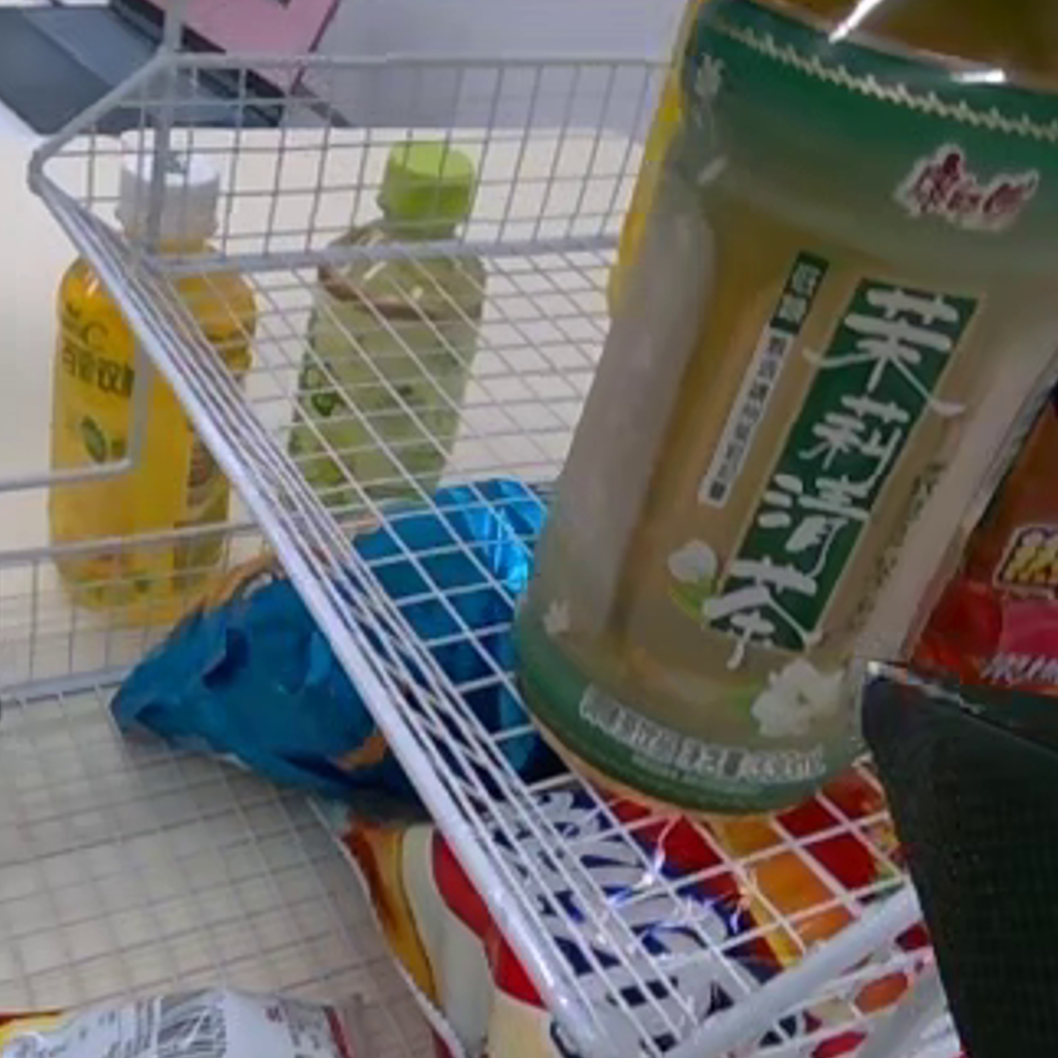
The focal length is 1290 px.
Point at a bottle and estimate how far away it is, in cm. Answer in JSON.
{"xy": [931, 139], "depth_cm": 13.2}
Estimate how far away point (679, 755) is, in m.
0.180
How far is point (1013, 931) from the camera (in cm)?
8.1
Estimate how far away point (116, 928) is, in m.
0.335
